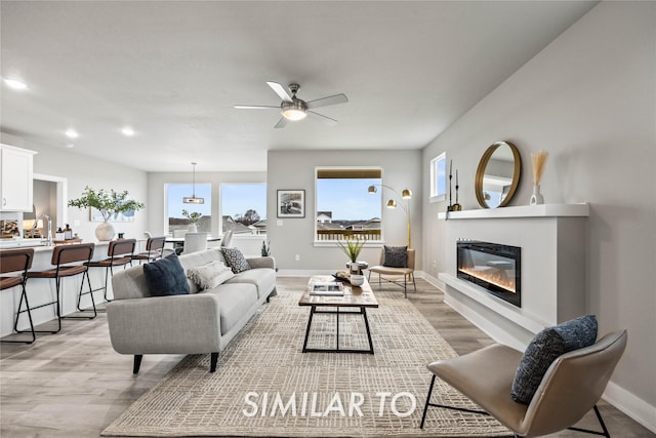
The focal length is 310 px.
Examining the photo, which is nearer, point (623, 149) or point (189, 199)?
point (623, 149)

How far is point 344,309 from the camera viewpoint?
12.9 ft

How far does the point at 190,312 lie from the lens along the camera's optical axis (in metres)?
2.29

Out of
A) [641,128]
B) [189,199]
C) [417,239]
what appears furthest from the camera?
[189,199]

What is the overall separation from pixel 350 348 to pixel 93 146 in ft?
20.7

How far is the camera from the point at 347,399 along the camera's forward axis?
2.03m

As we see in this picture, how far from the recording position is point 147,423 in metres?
1.78

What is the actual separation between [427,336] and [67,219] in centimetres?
731

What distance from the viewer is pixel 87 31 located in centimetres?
234

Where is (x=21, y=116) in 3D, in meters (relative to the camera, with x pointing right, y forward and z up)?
(-4.26, 4.30, 1.42)

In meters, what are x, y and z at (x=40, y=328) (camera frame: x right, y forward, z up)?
(-3.05, 3.29, -1.16)

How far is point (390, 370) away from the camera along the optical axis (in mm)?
2416

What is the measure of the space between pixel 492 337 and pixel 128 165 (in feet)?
29.4

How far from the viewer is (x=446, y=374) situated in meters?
1.60

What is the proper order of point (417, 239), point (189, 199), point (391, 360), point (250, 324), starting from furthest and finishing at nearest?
1. point (189, 199)
2. point (417, 239)
3. point (250, 324)
4. point (391, 360)

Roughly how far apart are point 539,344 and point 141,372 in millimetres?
2653

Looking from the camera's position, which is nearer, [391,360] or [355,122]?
[391,360]

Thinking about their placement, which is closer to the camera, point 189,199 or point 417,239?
point 417,239

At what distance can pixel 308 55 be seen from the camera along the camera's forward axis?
106 inches

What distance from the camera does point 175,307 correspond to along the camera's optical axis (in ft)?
7.53

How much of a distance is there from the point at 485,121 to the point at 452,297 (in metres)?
2.25

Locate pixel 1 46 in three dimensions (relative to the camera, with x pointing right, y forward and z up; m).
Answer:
(-2.67, 2.54, 1.41)

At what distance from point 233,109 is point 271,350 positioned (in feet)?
9.79
